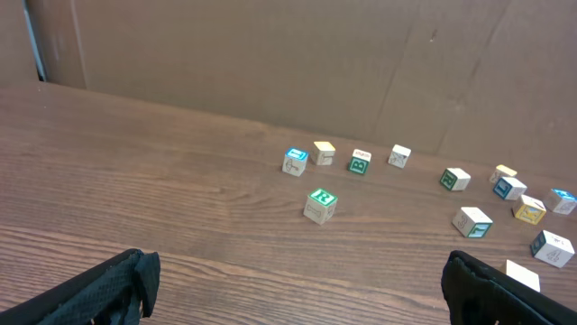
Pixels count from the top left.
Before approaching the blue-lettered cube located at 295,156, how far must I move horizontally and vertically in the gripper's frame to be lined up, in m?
0.009 m to the right; 0.116 m down
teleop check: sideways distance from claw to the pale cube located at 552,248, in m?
0.337 m to the right
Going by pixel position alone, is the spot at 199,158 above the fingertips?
yes
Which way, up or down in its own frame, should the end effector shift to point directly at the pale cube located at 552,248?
down
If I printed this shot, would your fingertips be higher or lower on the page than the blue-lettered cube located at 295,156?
lower
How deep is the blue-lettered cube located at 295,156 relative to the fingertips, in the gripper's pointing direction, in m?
0.338 m
